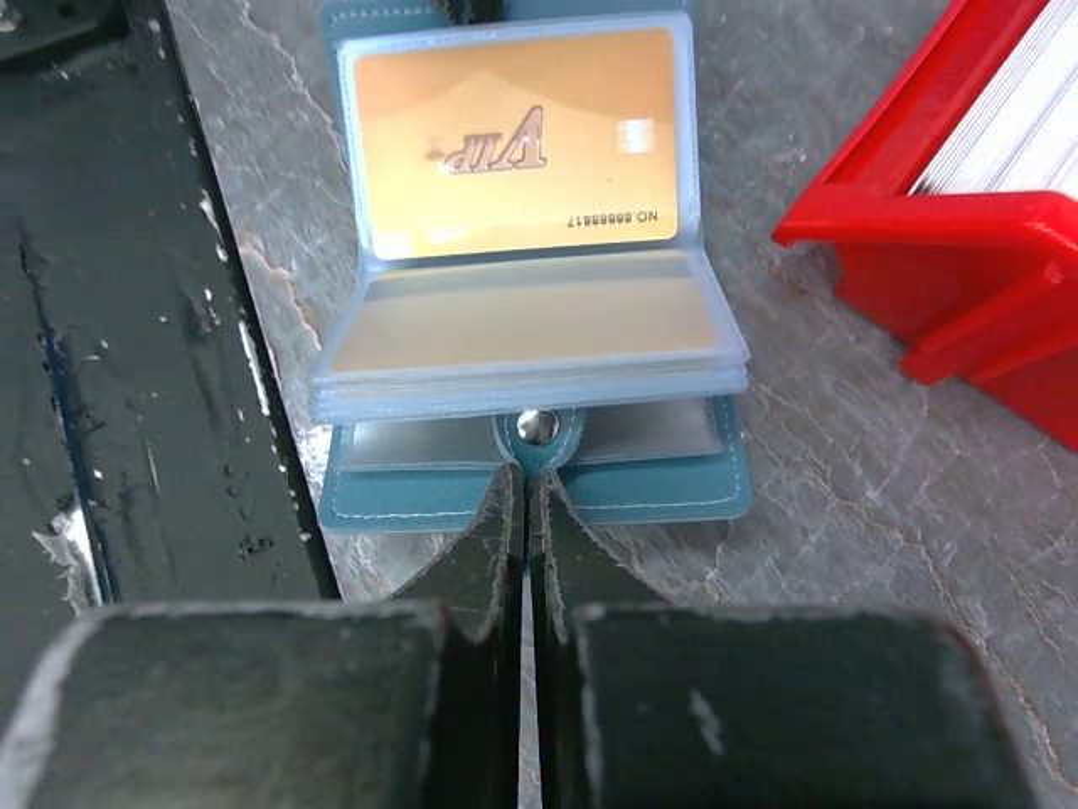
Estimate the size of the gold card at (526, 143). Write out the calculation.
True span ≈ 8.5 cm
Endpoints: (362, 156), (676, 132)
Span in the image = √((676 − 362)² + (156 − 132)²) = 315 px
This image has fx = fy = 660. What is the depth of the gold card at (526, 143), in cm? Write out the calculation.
Depth = focal length × true span / span in the image = 660 × 8.5 / 315 = 17.8 cm
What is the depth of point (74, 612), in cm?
18.7
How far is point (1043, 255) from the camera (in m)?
0.12
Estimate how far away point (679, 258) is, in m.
0.17
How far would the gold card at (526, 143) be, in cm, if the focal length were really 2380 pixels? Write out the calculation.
Depth = focal length × true span / span in the image = 2380 × 8.5 / 315 = 64.2 cm
